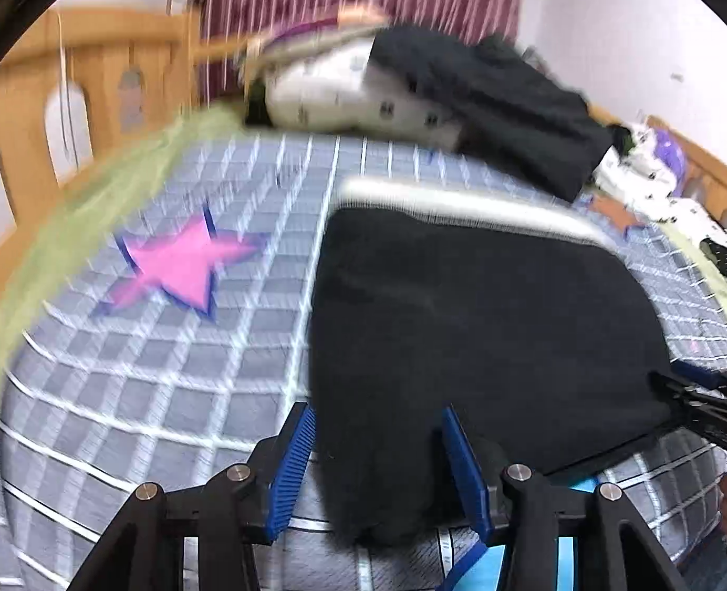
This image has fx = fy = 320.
Can you tell me whether the checked bedspread located at (147, 384) or the white waistband located at (463, 205) is closer to the camera?
The checked bedspread
What's the camera depth reading for the spot at (253, 338)?
0.214 metres
Depth of the spot at (147, 183) from the viewer?
0.405 metres
Camera distance of the spot at (431, 318)?
0.190 metres
What's the straight distance from the spot at (105, 285) over to the checked bedspread located at (147, 384)?
0.141 metres
Where along the depth axis is the spot at (214, 366), counting from the camera?
0.192 metres
